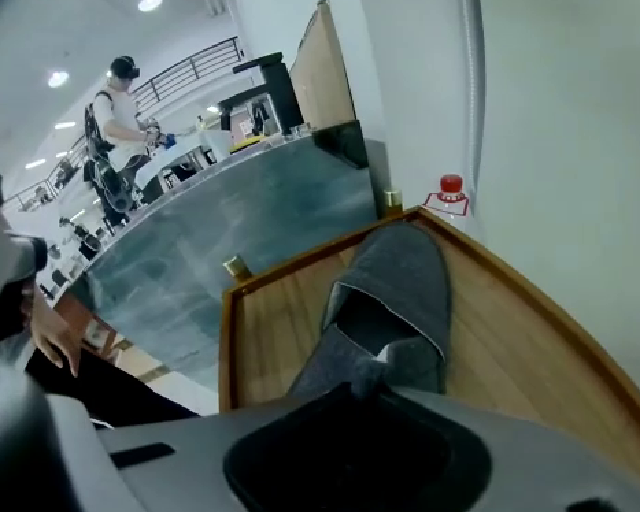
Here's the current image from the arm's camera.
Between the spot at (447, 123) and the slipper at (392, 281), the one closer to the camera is the slipper at (392, 281).
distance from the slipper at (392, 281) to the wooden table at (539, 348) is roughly 14 centimetres
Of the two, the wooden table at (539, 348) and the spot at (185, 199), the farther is the spot at (185, 199).
